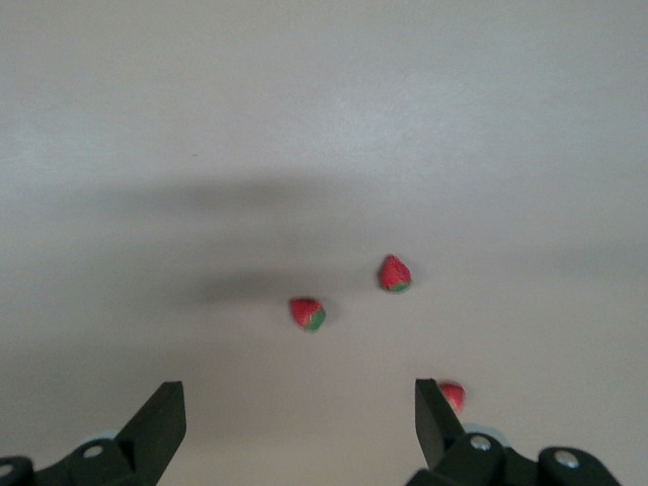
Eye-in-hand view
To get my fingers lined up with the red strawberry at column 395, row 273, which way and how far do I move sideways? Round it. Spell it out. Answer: eight centimetres right
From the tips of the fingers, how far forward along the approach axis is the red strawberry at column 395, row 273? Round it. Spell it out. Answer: twenty-three centimetres
